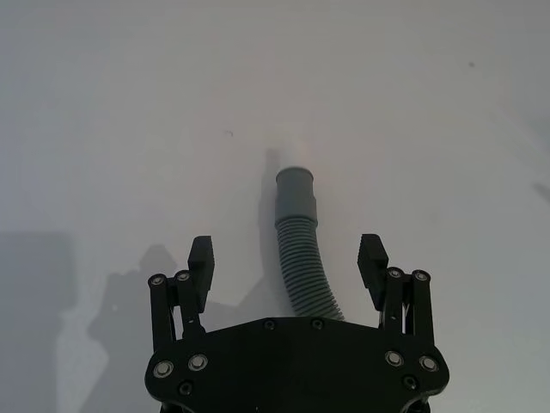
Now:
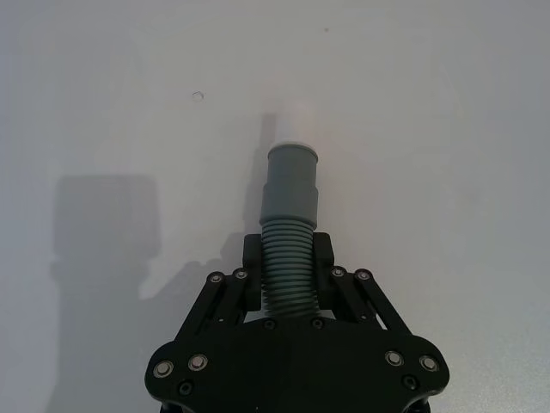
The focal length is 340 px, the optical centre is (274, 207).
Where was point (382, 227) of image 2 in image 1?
hidden
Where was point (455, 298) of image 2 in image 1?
hidden
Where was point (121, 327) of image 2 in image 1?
hidden
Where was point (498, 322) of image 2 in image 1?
[447, 316]
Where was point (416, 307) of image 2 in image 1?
hidden
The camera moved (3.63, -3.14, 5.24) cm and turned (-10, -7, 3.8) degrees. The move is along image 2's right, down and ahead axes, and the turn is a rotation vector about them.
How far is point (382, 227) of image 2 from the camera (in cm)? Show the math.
Match in image 1: hidden, so can't triangulate
Depth ≈ 18.0 cm
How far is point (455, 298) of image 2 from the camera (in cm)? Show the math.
Match in image 1: hidden, so can't triangulate
Depth ≈ 17.0 cm
